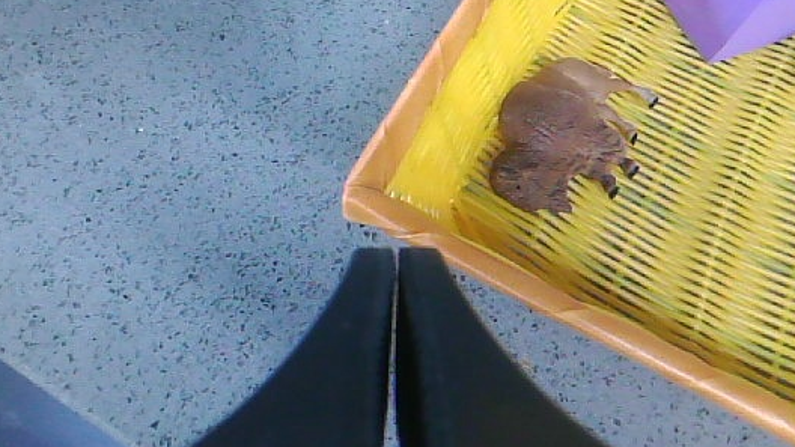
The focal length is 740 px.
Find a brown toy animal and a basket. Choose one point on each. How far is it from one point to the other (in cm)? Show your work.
Brown toy animal: at (562, 133), depth: about 31.3 cm
Basket: at (729, 268), depth: about 31.7 cm
Difference in the image plane: about 9.2 cm
Depth difference = 31.7 - 31.3 = 0.4 cm
Total distance = sqrt(difference in the image plane^2 + depth difference^2) = sqrt(9.2^2 + 0.4^2) = 9.2 cm
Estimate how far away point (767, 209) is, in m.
0.333
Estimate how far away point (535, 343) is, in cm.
30.4
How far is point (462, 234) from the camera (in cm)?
30.6
